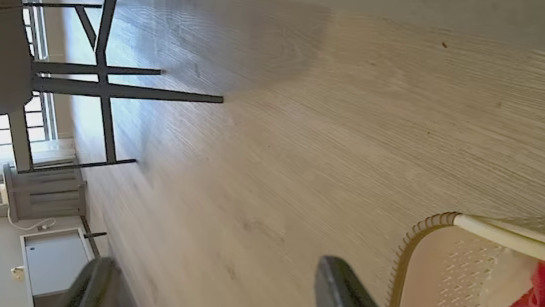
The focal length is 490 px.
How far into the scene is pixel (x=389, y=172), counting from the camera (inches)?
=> Around 26.3 in
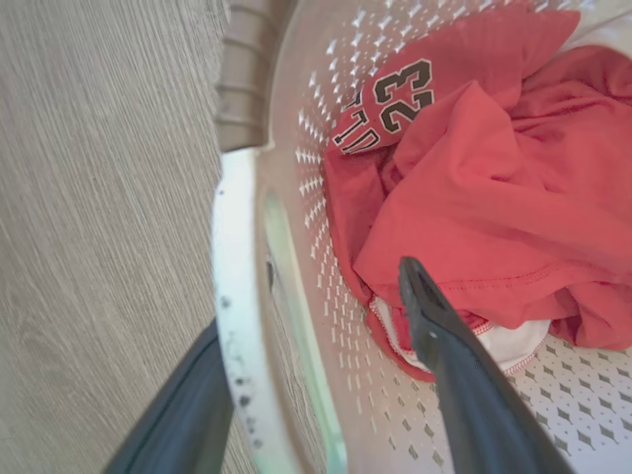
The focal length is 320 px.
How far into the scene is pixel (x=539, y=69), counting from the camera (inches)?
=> Around 6.3 in
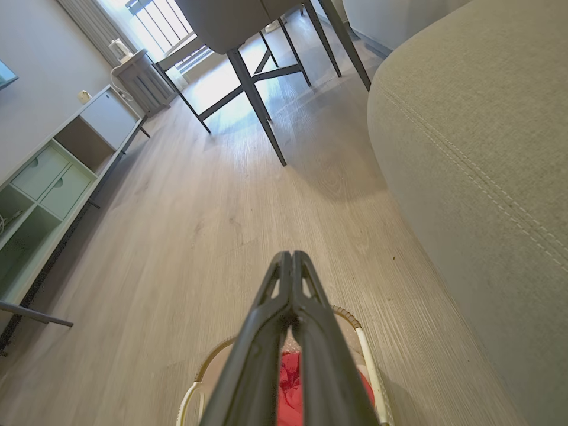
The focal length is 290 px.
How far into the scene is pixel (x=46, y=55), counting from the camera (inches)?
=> Around 110.0 in
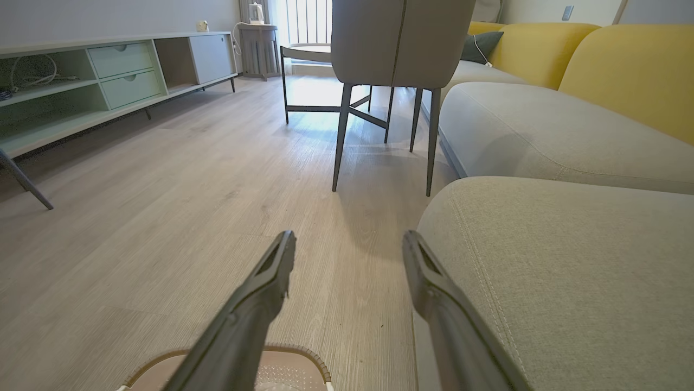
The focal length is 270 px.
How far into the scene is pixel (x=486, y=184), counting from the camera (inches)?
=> Around 18.6 in
